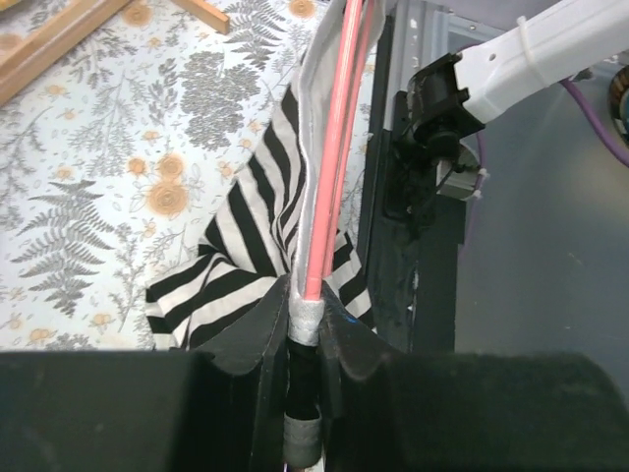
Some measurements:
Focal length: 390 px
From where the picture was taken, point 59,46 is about 47.3cm away.
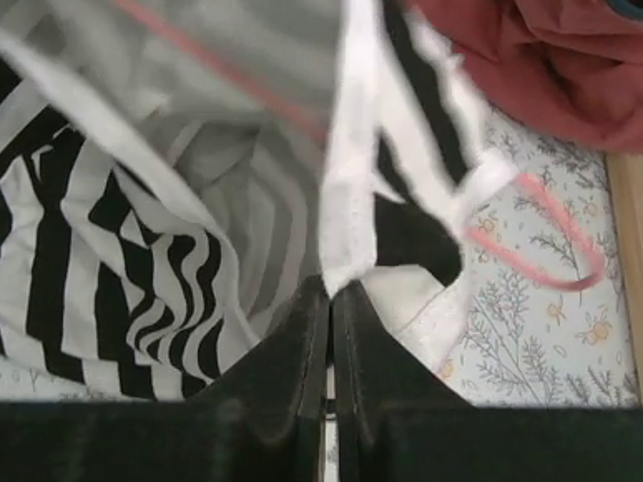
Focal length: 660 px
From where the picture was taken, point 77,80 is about 25.8cm away.
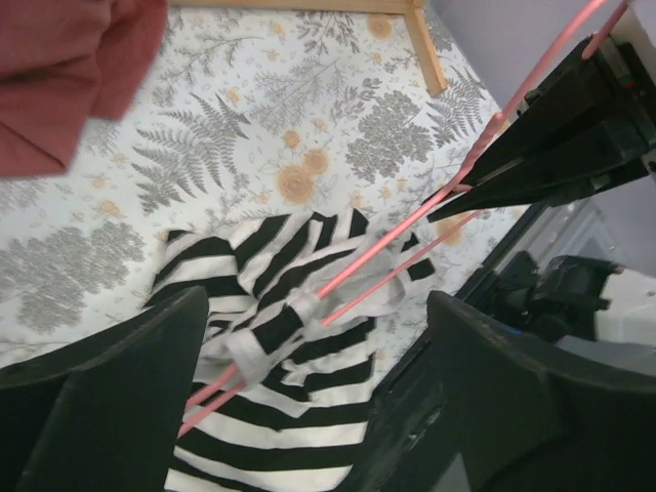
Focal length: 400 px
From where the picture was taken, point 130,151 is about 39.8cm away.
